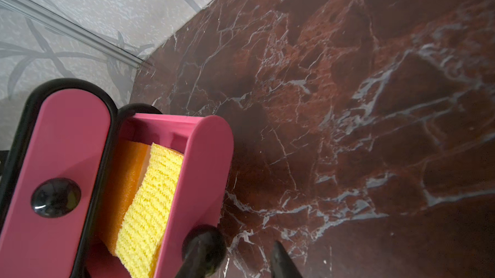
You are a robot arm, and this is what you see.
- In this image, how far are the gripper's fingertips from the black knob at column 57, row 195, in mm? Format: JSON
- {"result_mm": 155}
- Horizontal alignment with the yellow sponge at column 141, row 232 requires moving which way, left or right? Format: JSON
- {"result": "left"}
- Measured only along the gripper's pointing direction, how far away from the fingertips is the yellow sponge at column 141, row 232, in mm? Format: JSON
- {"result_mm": 54}
